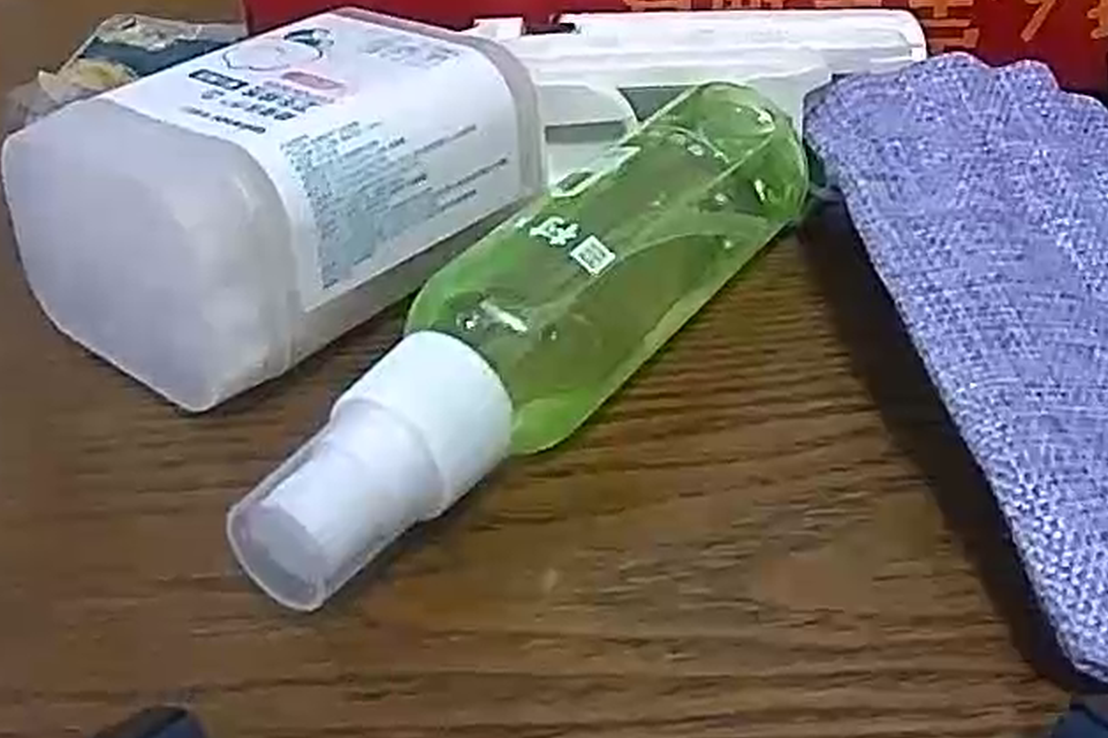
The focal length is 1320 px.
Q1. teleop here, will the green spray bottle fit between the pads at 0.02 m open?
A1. No

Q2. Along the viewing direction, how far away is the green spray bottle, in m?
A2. 0.191 m

